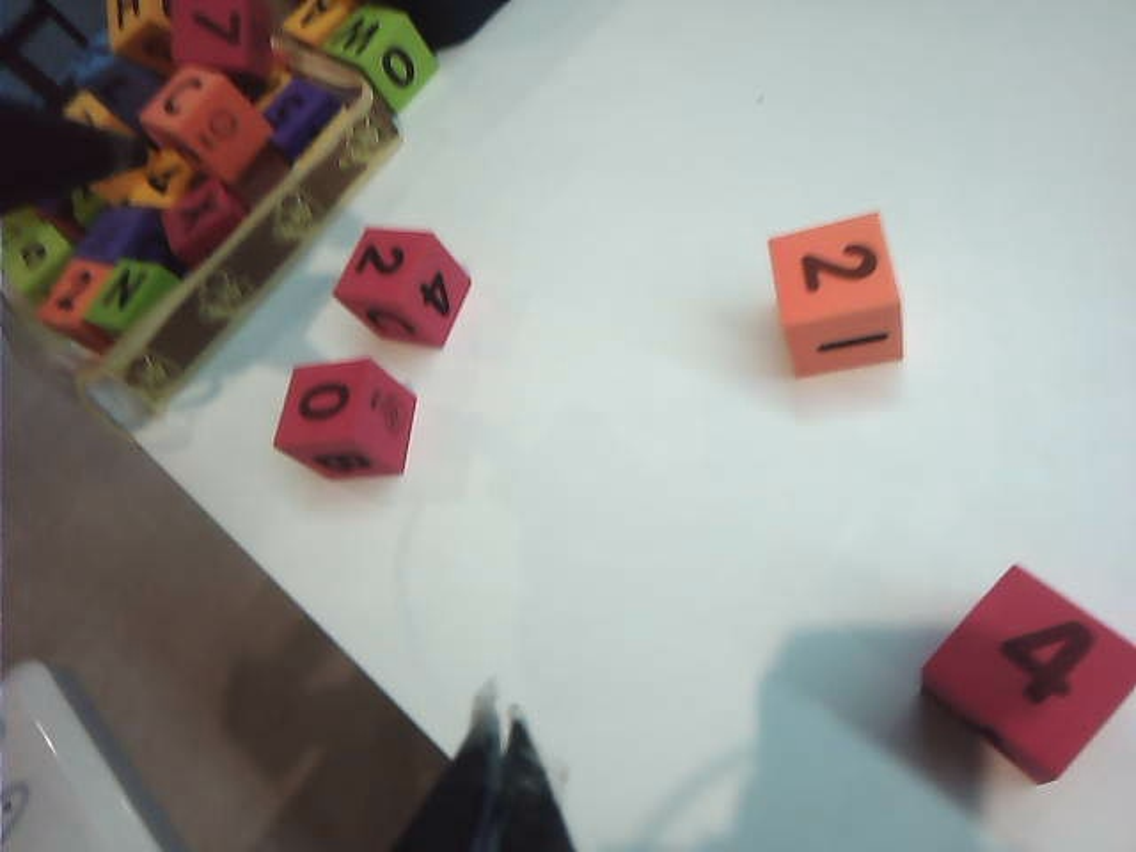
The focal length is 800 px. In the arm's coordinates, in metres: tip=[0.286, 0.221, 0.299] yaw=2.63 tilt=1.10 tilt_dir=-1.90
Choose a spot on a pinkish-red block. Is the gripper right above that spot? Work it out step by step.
Pinkish-red block: at (1032, 670)
Spot straight below the gripper: (796, 847)
Gap right in the image: about 0.088 m
Gap up in the image: about 0.051 m
Image right, in the arm's axes = (cos(yaw), sin(yaw)) = (cos(2.63), sin(2.63)) = (-0.872, 0.490)
Image up, in the arm's axes = (-sin(yaw), cos(yaw)) = (-0.490, -0.872)
Move = gap right * image right + gap up * image up = 0.088 * (-0.872, 0.490) + 0.051 * (-0.490, -0.872) = (-0.102, -0.001) m
Goal = tip + move = (0.286, 0.221) + (-0.102, -0.001) = (0.184, 0.220) m
Distance to move = sqrt((-0.102)^2 + (-0.001)^2) = 0.102 m
Lined up (within 0.02 m)? 0.102 >= 0.02, so no
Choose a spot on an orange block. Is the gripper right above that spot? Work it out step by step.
Orange block: at (838, 293)
Spot straight below the gripper: (796, 847)
Gap right in the image: about 0.050 m
Gap up in the image: about 0.214 m
Image right, in the arm's axes = (cos(yaw), sin(yaw)) = (cos(2.63), sin(2.63)) = (-0.872, 0.490)
Image up, in the arm's axes = (-sin(yaw), cos(yaw)) = (-0.490, -0.872)
Move = gap right * image right + gap up * image up = 0.050 * (-0.872, 0.490) + 0.214 * (-0.490, -0.872) = (-0.148, -0.162) m
Goal = tip + move = (0.286, 0.221) + (-0.148, -0.162) = (0.138, 0.059) m
Distance to move = sqrt((-0.148)^2 + (-0.162)^2) = 0.219 m
Lined up (within 0.02 m)? 0.219 >= 0.02, so no
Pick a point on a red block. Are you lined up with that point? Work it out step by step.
Red block: at (403, 284)
Spot straight below the gripper: (796, 847)
Gap right in the image: about -0.177 m
Gap up in the image: about 0.276 m
Image right, in the arm's axes = (cos(yaw), sin(yaw)) = (cos(2.63), sin(2.63)) = (-0.872, 0.490)
Image up, in the arm's axes = (-sin(yaw), cos(yaw)) = (-0.490, -0.872)
Move = gap right * image right + gap up * image up = -0.177 * (-0.872, 0.490) + 0.276 * (-0.490, -0.872) = (0.019, -0.327) m
Goal = tip + move = (0.286, 0.221) + (0.019, -0.327) = (0.305, -0.106) m
Distance to move = sqrt(0.019^2 + (-0.327)^2) = 0.328 m
Lined up (within 0.02 m)? 0.328 >= 0.02, so no
